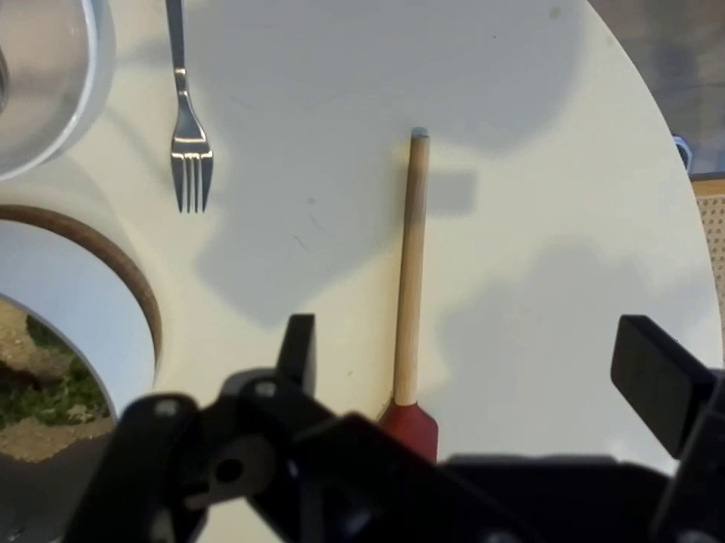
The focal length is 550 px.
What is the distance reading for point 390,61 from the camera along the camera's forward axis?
14.50 inches

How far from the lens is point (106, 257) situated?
38.5 cm

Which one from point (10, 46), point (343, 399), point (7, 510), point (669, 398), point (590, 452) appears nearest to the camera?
point (669, 398)

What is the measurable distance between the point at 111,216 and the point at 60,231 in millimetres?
33

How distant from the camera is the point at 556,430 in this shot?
495mm

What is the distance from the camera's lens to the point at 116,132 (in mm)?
366

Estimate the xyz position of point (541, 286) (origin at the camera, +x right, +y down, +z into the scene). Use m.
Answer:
(0.142, 0.012, 0.441)

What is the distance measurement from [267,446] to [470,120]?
32.6 cm

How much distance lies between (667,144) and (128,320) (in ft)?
1.304

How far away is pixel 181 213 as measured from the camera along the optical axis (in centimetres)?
39.0

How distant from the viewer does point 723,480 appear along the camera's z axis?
8.3 centimetres

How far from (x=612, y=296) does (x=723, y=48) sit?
0.999m

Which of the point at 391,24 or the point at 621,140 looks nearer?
the point at 391,24

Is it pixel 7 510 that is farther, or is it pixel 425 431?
pixel 425 431

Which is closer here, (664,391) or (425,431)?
(664,391)

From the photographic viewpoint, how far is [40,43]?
0.334 metres

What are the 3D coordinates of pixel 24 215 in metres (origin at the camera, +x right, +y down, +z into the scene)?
(-0.228, -0.038, 0.372)

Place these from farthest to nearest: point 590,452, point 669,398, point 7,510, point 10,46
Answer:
point 590,452 > point 7,510 > point 10,46 > point 669,398

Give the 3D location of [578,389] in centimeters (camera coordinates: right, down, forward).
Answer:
(18.7, 10.3, 48.1)

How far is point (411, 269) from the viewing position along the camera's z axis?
0.415 m

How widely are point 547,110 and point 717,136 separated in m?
1.059

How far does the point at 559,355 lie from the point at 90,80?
0.395 metres

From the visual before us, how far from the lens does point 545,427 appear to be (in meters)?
0.493
